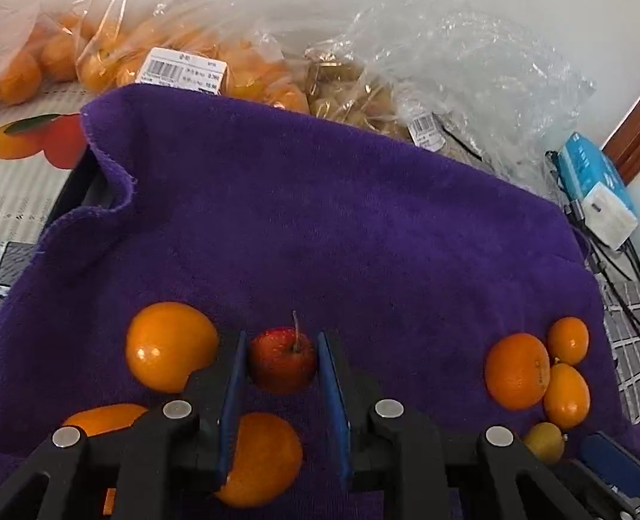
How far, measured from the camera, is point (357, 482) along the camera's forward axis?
0.227ft

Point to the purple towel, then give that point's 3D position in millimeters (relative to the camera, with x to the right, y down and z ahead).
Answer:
[317, 220], at (-2, -21, 198)

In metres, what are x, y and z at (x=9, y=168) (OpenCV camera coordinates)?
(-0.177, -0.052, 0.151)

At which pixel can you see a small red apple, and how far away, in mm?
[282, 360], 113 mm

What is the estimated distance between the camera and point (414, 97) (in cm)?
24.2

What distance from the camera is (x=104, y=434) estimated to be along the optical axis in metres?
0.07

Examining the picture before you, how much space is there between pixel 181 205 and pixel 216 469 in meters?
0.14

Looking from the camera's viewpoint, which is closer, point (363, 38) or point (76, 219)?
point (76, 219)

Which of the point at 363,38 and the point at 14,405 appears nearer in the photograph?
the point at 14,405

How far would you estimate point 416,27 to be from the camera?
0.25 metres

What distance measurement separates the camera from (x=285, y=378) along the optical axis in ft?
0.37

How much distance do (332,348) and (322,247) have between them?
8.7cm

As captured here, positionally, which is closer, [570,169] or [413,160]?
[413,160]

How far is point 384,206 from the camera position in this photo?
22.4 cm

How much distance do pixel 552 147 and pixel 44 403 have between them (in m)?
0.58

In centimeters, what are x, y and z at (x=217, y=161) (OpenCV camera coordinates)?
(-5.4, -5.2, 18.5)

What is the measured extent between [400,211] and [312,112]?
0.302 ft

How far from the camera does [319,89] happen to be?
0.805ft

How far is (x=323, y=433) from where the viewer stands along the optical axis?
0.14m
